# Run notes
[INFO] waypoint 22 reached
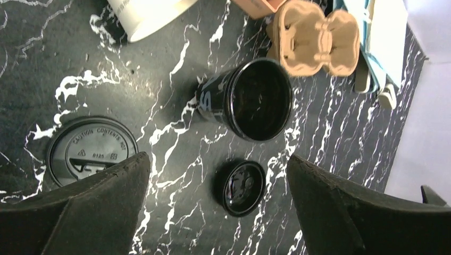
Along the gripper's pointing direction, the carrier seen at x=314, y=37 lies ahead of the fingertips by 26 cm.
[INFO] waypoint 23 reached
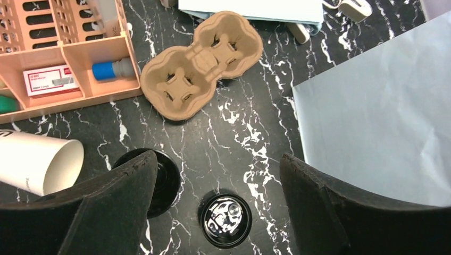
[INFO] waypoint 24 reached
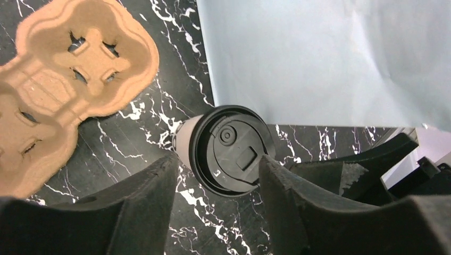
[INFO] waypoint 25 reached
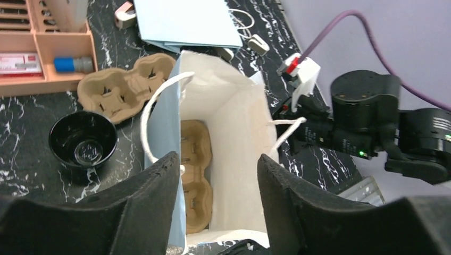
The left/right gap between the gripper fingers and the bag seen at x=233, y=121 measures 2 cm right.
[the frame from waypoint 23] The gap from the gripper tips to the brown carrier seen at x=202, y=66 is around 25 cm.
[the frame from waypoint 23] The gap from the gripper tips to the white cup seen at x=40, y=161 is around 26 cm.
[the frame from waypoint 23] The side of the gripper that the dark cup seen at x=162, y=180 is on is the left.
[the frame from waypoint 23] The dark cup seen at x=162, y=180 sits 30 cm from the camera.
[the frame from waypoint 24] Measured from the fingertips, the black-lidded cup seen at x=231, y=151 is 6 cm away.
